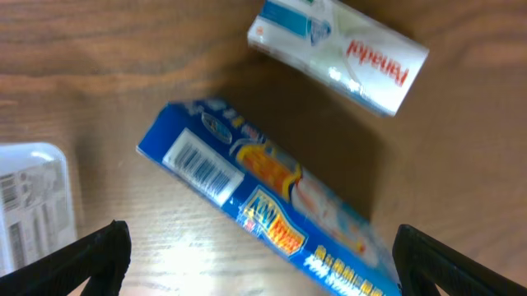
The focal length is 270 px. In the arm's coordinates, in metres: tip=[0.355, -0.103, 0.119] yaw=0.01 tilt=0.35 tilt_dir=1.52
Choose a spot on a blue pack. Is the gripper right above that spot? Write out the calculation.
Blue pack: pixel (202, 142)
Where the gripper would land: (259, 220)
Offset right in the image ≈ -0.027 m
Offset up in the image ≈ 0.034 m
Image right, in the arm's axes = (cos(yaw), sin(yaw)) = (cos(0.01), sin(0.01)) = (1.000, 0.010)
Image up, in the arm's axes = (-sin(yaw), cos(yaw)) = (-0.010, 1.000)
Move = offset right × image right + offset up × image up = -0.027 × (1.000, 0.010) + 0.034 × (-0.010, 1.000) = (-0.027, 0.034) m
New position = tip + move = (0.355, -0.103) + (-0.027, 0.034) = (0.328, -0.069) m
Length of the move = √((-0.027)² + 0.034²) = 0.043 m
Lined up (within 0.02 m)? 0.043 ≥ 0.02, so no
